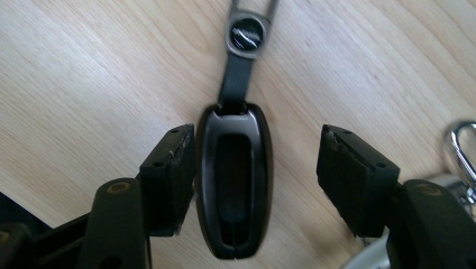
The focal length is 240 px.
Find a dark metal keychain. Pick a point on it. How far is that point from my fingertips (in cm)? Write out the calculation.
Where the fingertips would meet: at (256, 153), depth ≈ 11.2 cm
Dark metal keychain: at (234, 183), depth ≈ 12.1 cm
Ahead = object depth − fingertip depth = 12.1 − 11.2 = 0.9 cm
Right of the fingertips ≈ -1.0 cm
Down from the fingertips ≈ 1.6 cm
Distance = √(ahead² + right² + down²) = √(0.9² + (-1.0)² + 1.6²) = 2.1 cm
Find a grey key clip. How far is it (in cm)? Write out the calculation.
Location: (248, 27)
Opposite edges: (228, 20), (268, 30)
Apparent size = √((268 − 228)² + (30 − 20)²) = 41 px
Real size ≈ 1.9 cm
Depth = focal length × real size / apparent size = 240 × 1.9 / 41 = 11.1 cm
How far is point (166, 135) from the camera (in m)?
0.092
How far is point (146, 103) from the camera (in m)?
0.127
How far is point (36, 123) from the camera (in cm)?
12.6
